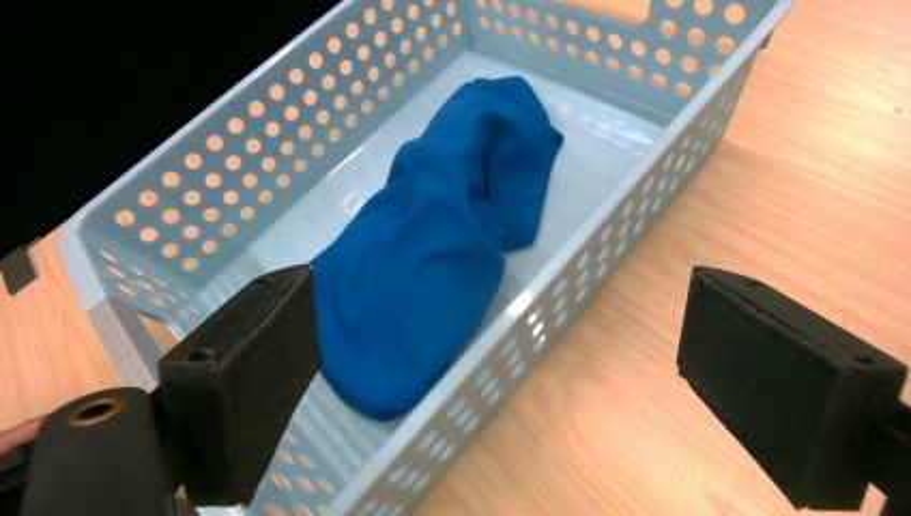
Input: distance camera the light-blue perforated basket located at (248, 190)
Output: 28.3 centimetres
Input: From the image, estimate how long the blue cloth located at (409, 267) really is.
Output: 20.0 centimetres
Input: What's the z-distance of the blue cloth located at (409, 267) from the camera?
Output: 21.3 centimetres
